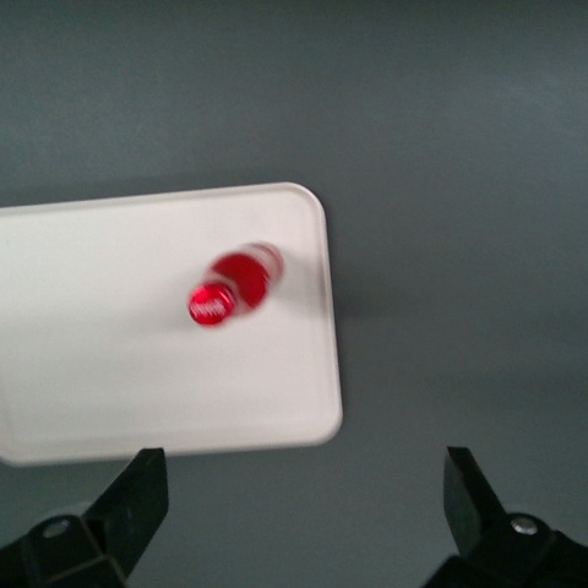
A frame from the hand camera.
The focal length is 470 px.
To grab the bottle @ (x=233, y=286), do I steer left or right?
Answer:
left
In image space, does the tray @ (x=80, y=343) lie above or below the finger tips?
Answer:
above
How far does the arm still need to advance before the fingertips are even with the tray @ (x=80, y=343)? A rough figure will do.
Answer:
approx. 322 mm
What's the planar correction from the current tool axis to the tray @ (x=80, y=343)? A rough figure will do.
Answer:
left: 248 mm / down: 39 mm
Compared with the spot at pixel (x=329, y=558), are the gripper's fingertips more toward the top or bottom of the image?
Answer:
top
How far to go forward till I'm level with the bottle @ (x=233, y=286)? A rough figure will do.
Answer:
approx. 167 mm
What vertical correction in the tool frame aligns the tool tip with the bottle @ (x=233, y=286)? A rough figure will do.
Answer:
up: 38 mm
